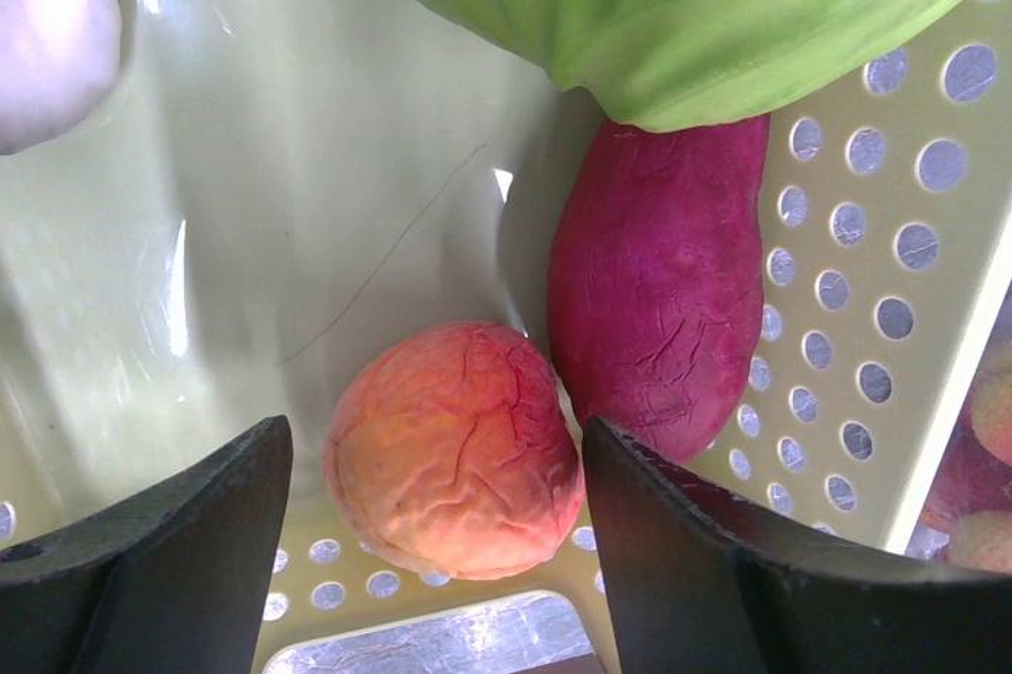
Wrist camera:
In this image, is the orange-red peach-like fruit at <454, 479> narrower than 0.11 m?
yes
the round green cabbage or the orange-red peach-like fruit at <454, 479> nearer to camera
Reply in plain English.
the round green cabbage
How far is it from the round green cabbage at <685, 64> over to the orange-red peach-like fruit at <454, 479>? Reply in plain English.
~0.087 m
